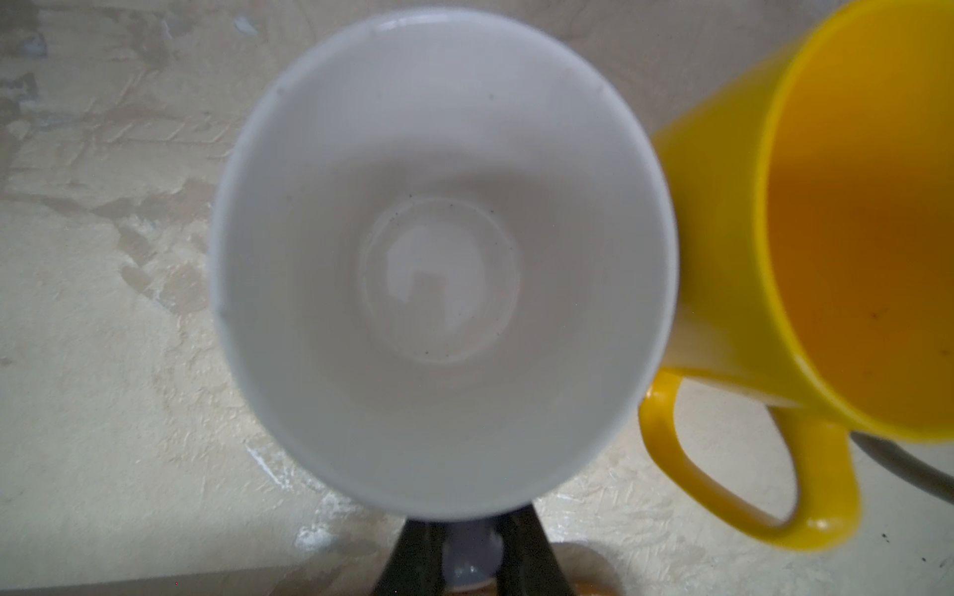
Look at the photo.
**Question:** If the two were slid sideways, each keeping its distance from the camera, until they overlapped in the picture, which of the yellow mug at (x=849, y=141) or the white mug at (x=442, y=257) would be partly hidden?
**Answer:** the white mug

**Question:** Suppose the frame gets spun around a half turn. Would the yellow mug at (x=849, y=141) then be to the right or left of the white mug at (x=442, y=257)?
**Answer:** left

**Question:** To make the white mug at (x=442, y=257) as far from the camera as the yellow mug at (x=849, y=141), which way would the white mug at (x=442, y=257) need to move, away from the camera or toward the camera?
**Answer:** toward the camera

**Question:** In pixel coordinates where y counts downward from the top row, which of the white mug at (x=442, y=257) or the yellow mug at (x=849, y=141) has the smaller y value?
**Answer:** the yellow mug

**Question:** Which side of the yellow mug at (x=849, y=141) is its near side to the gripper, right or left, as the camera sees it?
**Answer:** left

